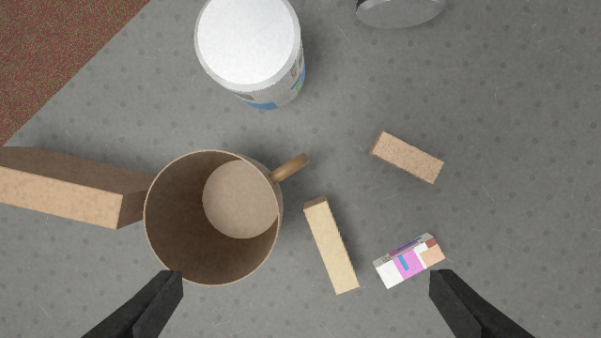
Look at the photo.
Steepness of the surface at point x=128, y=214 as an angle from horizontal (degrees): 90 degrees
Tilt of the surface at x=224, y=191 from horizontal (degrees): 0 degrees
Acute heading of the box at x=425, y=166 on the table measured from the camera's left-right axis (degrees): 27 degrees
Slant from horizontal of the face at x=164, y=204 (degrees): 87 degrees
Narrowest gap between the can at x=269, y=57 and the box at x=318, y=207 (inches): 4 inches
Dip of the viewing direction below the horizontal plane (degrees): 86 degrees
